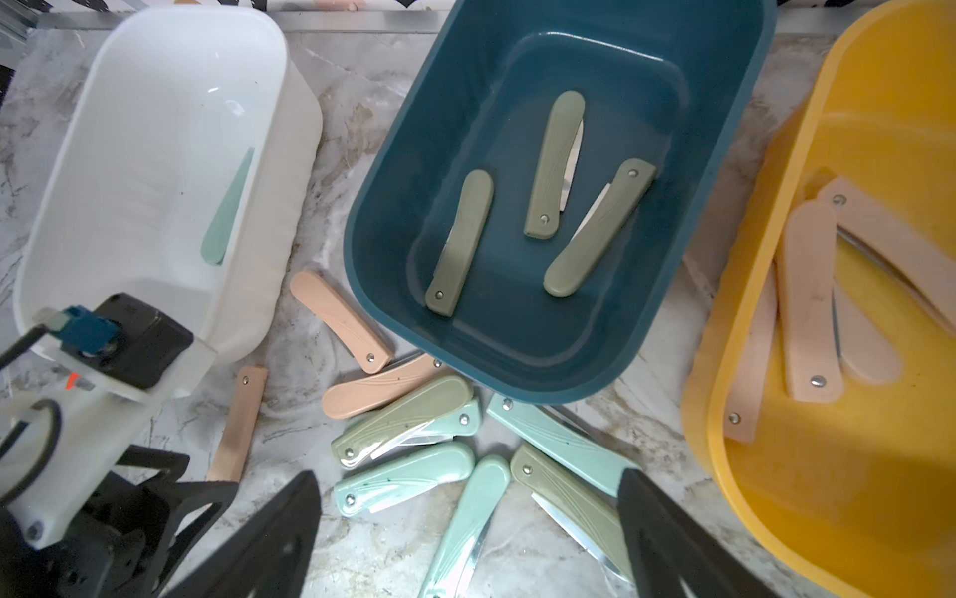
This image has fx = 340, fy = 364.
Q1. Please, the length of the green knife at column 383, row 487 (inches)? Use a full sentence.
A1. The span of the green knife at column 383, row 487 along its longest direction is 3.9 in.

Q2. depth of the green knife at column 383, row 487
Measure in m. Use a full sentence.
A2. The estimated depth of the green knife at column 383, row 487 from the camera is 0.217 m.

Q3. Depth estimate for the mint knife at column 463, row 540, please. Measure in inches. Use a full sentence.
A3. Measured from the camera, the mint knife at column 463, row 540 is 8.0 in away.

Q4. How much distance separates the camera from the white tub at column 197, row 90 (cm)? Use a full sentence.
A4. The depth of the white tub at column 197, row 90 is 30.7 cm.

